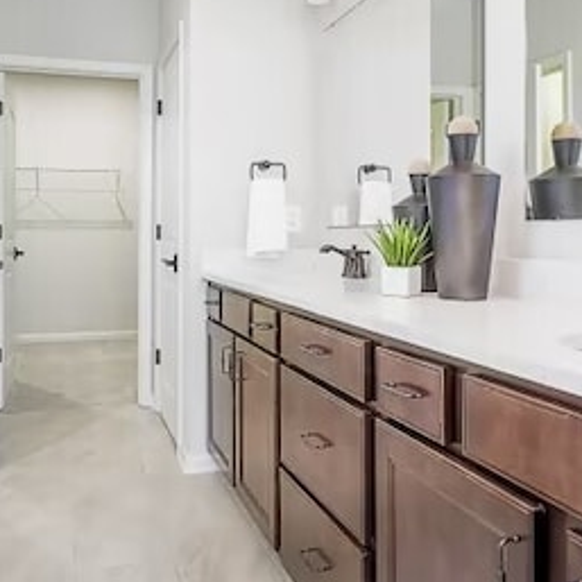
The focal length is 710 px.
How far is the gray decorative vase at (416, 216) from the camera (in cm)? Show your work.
Endpoints: (415, 171), (425, 292)
Physical size: about 37.2 cm
Size in the image = sqrt((425 - 415)^2 + (292 - 171)^2) = 121 px
Distance = focal length * physical size / size in the image = 710 * 37.2 / 121 = 218.3 cm
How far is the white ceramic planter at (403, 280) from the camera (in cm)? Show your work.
Endpoints: (379, 280), (422, 280)
Physical size: about 11.6 cm
Size in the image = 422 - 379 = 43 px
Distance = focal length * physical size / size in the image = 710 * 11.6 / 43 = 191.5 cm
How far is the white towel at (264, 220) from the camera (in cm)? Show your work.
Endpoints: (265, 176), (264, 254)
Physical size: about 33.2 cm
Size in the image = sqrt((265 - 264)^2 + (254 - 176)^2) = 78 px
Distance = focal length * physical size / size in the image = 710 * 33.2 / 78 = 302.2 cm
